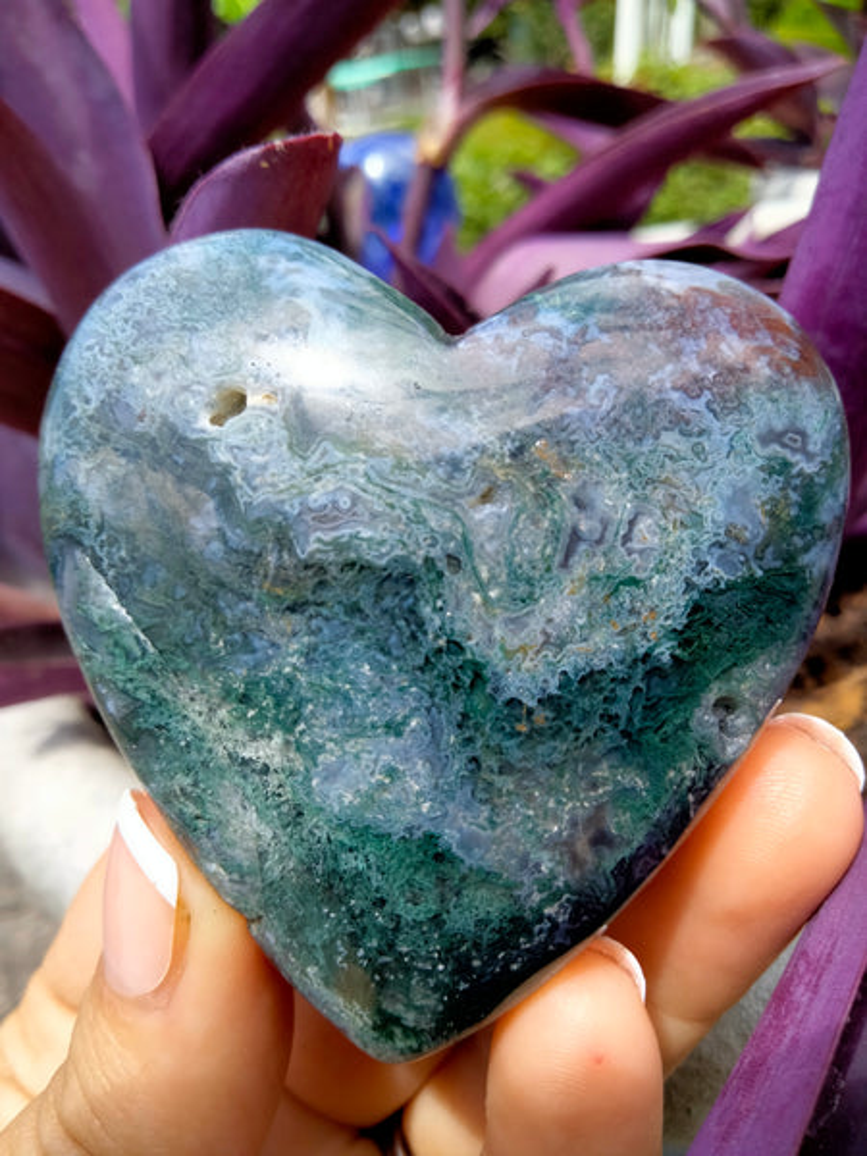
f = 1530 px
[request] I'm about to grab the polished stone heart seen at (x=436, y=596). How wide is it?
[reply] ~2.8 in
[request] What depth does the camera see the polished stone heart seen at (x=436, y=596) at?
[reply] ~5.6 in
